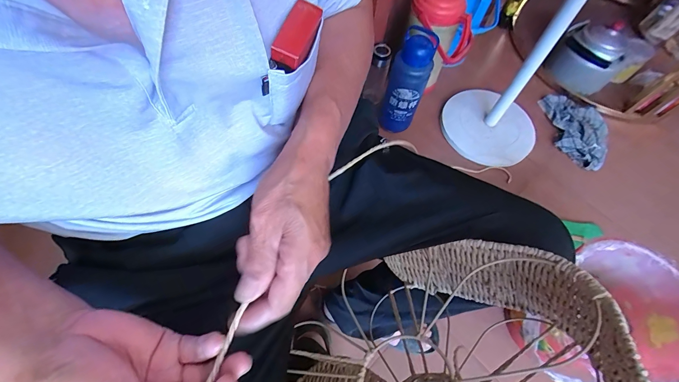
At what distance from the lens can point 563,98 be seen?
3.431 ft

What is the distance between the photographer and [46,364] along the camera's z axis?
20.4cm

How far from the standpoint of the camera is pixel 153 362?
251 mm

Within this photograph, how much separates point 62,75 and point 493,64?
131.8 centimetres

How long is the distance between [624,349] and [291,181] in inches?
11.03

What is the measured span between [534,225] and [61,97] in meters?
0.44

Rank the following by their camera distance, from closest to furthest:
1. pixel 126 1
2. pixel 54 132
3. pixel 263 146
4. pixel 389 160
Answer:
pixel 126 1
pixel 54 132
pixel 263 146
pixel 389 160

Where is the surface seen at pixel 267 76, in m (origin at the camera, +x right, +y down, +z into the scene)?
(-0.058, -0.093, 0.251)

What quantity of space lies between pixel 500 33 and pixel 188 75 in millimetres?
1303

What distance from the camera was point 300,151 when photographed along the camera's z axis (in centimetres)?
26.9

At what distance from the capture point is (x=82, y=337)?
226mm

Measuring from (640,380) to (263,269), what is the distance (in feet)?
0.91

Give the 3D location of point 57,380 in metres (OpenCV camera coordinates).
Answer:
(-0.180, 0.121, 0.198)

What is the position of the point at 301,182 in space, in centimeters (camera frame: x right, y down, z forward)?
(-3.1, -0.7, 25.8)

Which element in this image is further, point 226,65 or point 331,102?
point 331,102

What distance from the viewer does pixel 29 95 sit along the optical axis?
18.7 centimetres

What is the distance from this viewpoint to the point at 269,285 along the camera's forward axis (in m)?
0.26

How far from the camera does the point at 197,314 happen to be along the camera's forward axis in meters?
0.33

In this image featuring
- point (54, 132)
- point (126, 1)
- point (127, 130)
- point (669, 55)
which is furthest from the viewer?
point (669, 55)

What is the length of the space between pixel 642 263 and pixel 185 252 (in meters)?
0.83

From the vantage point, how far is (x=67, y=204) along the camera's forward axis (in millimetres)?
234

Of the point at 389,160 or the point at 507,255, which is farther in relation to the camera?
the point at 389,160

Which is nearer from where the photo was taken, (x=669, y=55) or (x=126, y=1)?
(x=126, y=1)
